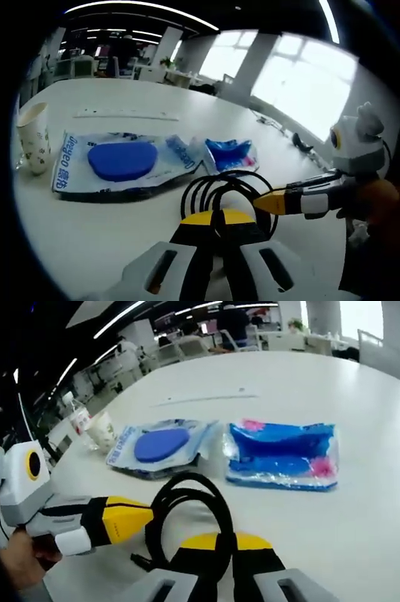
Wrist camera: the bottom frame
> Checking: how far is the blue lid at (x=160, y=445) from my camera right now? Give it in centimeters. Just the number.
24.8
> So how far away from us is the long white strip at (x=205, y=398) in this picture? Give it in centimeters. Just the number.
35.7
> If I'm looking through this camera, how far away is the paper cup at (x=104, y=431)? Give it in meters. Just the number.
0.289
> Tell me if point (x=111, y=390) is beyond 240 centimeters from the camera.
Yes.
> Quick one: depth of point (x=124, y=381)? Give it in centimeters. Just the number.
350.0
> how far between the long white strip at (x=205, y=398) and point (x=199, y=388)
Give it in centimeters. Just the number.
8.3
